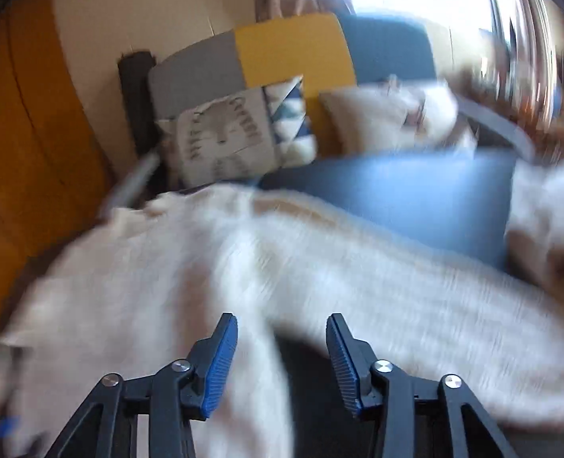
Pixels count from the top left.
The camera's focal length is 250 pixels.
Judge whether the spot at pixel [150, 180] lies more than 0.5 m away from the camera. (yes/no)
Yes.

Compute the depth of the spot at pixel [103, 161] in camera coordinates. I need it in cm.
Roughly 105.3 cm.

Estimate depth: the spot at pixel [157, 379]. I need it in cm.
Roughly 6.2 cm.

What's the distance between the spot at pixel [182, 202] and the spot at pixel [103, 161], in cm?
Roughly 115.1 cm.

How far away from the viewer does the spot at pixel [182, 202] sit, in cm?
Roughly 33.6 cm.

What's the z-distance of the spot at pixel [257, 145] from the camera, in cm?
Roughly 71.2 cm.

